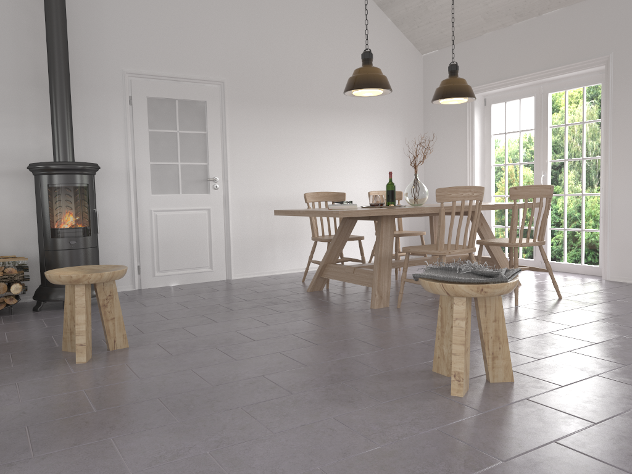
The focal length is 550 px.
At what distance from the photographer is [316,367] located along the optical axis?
274 cm

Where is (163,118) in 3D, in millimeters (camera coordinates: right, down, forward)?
(-1494, -1161, 5376)

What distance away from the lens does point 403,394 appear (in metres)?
2.34

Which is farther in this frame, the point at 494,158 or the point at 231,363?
the point at 494,158

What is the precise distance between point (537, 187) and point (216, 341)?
264 centimetres

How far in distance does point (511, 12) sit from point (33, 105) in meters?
4.76

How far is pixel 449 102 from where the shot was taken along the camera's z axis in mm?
5120

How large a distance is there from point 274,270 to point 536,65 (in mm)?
3506

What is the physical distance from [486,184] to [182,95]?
3.63m

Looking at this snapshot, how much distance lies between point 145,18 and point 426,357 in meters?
4.21

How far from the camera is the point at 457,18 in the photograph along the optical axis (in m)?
6.18

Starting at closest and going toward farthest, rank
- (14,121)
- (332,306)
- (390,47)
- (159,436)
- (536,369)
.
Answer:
(159,436) < (536,369) < (332,306) < (14,121) < (390,47)

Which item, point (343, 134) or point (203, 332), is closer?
point (203, 332)

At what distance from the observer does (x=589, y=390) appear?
233 cm

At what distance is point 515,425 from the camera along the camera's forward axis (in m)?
2.00

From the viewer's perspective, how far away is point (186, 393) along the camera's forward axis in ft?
7.93

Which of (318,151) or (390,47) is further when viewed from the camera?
(390,47)

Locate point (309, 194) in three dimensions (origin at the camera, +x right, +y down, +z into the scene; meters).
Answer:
(-0.06, -0.42, 5.46)

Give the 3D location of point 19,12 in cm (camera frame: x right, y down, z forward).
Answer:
(-253, -191, 466)

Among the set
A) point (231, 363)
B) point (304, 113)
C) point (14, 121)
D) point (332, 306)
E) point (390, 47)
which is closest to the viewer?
point (231, 363)

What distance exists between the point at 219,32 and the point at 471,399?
464 cm

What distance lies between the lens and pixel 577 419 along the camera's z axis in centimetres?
204

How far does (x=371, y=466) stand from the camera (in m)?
1.72
